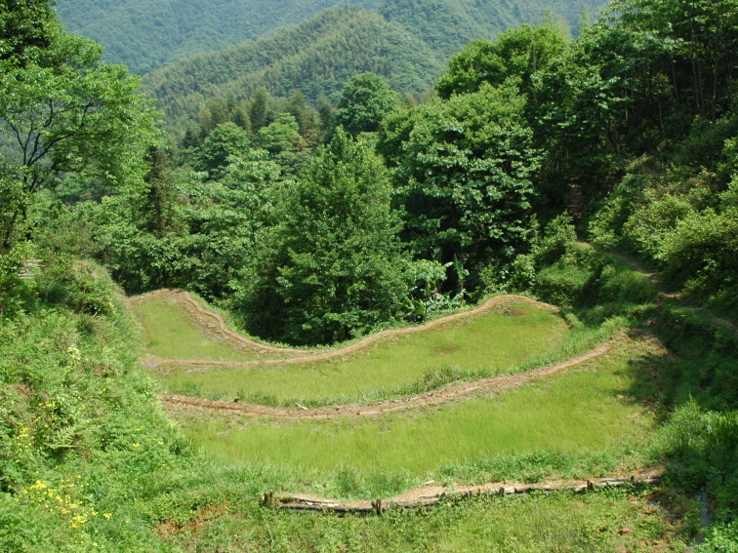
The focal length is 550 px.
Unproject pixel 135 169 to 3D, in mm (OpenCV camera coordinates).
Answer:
(-6865, -3175, 16875)

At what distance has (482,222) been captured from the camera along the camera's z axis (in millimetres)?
26531

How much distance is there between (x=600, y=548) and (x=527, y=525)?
39.2 inches

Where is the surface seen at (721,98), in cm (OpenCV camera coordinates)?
(1568, -790, 2338)

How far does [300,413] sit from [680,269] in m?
12.0

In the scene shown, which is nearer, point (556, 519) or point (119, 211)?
point (556, 519)

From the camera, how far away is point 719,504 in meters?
7.21

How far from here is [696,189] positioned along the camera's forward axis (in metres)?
17.8

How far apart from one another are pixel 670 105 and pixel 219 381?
976 inches

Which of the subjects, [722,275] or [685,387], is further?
[722,275]

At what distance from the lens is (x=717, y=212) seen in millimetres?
16692

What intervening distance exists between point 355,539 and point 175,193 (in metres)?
29.2

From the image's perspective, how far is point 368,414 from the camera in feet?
40.7

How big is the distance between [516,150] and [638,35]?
7114 mm

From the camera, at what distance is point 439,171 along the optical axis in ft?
86.9

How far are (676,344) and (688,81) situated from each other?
1899 centimetres

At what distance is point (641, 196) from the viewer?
21.6 m

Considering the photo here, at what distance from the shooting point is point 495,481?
897cm

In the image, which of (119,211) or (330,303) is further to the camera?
(119,211)

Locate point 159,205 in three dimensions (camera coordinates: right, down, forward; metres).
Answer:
(-11.47, -3.93, 31.38)

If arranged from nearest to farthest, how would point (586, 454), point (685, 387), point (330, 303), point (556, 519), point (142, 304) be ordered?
point (556, 519) < point (586, 454) < point (685, 387) < point (330, 303) < point (142, 304)

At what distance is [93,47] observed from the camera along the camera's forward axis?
50.2 ft

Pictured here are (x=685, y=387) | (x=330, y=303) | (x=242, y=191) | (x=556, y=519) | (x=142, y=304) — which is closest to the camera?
(x=556, y=519)
